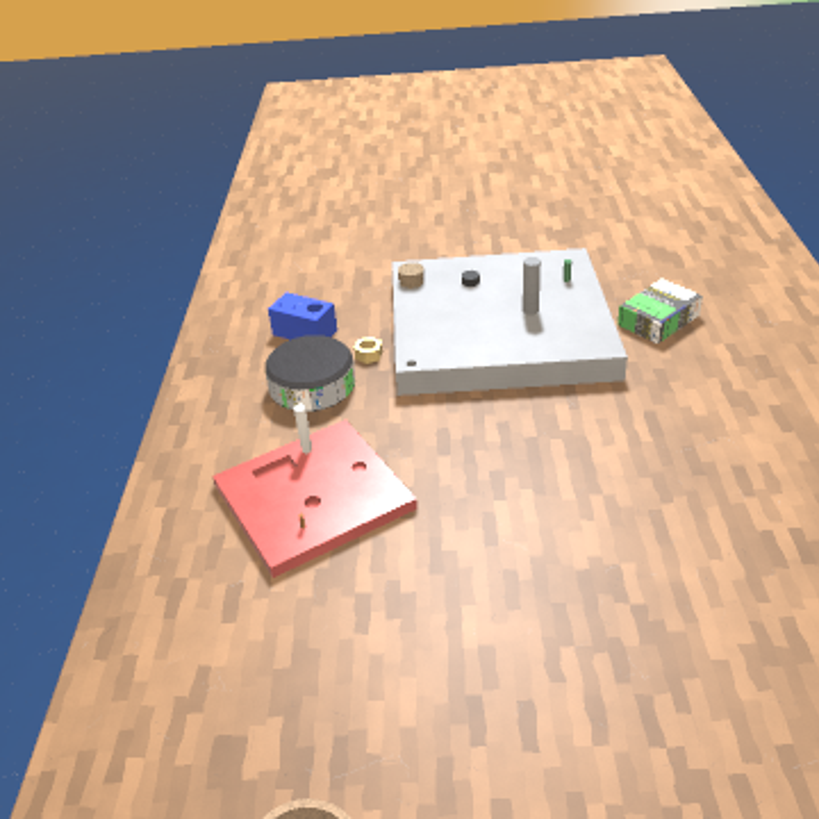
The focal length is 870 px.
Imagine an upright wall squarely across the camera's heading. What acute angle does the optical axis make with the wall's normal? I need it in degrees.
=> 39°
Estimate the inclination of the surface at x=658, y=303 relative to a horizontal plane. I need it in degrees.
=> 0°
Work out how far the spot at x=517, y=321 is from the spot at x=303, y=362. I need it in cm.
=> 21.7 cm
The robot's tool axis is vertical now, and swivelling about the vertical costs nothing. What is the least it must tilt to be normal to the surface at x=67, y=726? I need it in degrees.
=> 0°
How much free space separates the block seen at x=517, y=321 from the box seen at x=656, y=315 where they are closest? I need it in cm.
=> 1.3 cm
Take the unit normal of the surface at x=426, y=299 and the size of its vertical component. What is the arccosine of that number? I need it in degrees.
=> 1°
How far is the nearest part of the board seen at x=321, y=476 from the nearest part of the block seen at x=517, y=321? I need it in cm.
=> 6.5 cm
